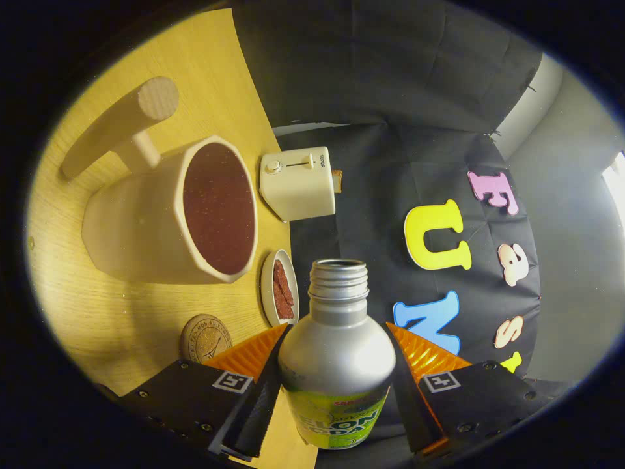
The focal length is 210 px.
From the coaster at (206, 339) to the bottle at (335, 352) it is 0.166 m.
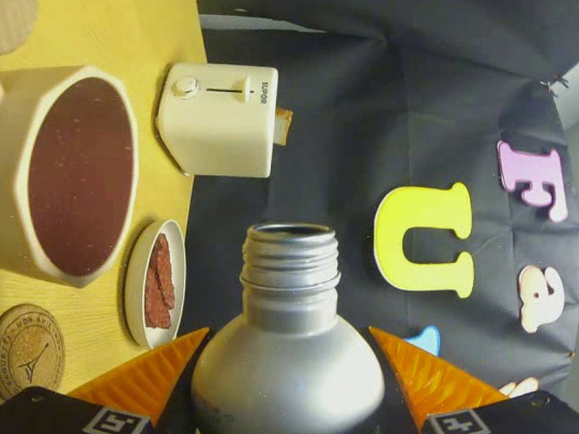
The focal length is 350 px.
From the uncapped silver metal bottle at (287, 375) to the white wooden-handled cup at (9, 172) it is 0.097 m.
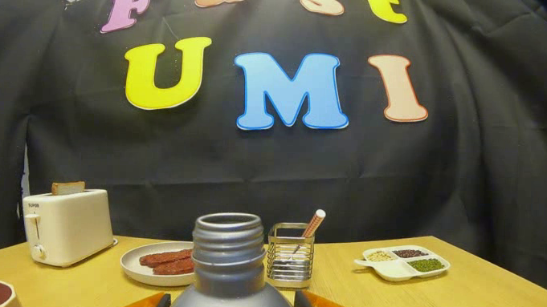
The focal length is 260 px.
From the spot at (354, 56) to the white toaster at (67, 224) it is 0.969 m.
